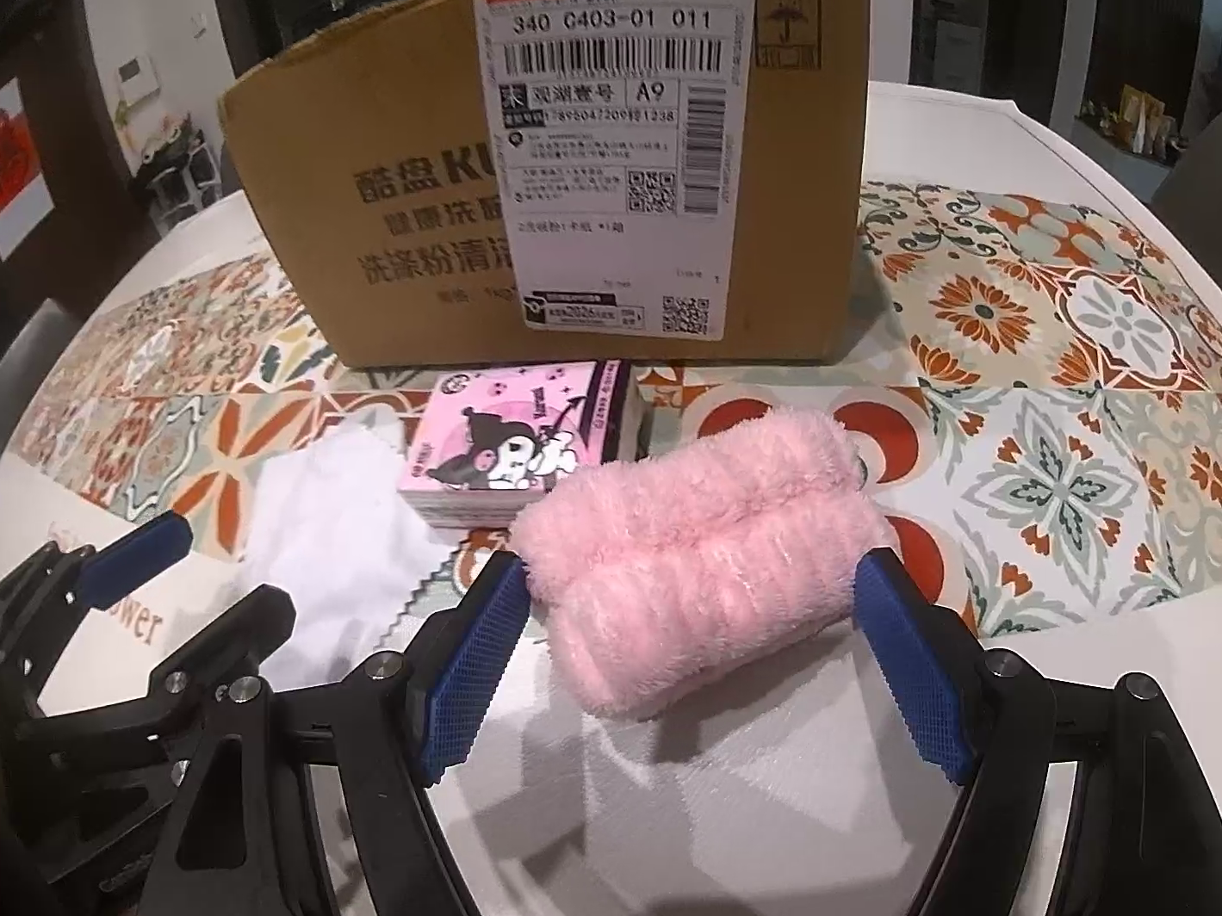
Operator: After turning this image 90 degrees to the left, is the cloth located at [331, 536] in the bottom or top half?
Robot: bottom
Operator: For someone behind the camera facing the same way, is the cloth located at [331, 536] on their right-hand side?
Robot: no
